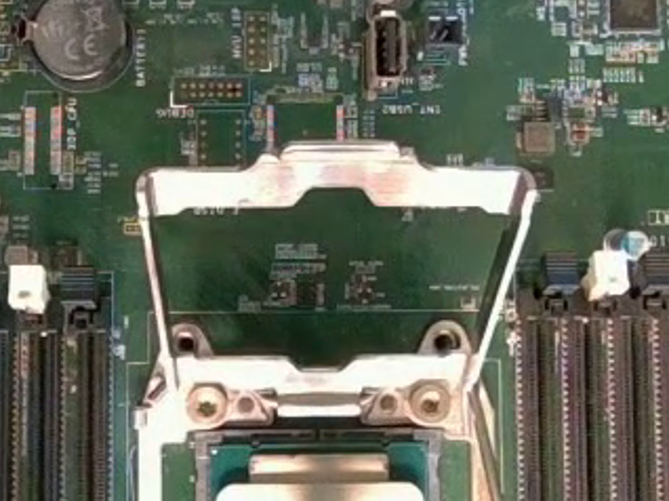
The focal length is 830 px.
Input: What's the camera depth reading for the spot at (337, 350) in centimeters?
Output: 17.9 centimetres
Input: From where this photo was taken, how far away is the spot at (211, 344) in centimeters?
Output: 17.7 centimetres
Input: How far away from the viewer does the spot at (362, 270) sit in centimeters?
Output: 18.1 centimetres
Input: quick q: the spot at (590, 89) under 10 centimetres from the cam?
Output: No
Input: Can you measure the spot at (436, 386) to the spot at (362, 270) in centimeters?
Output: 2.9 centimetres
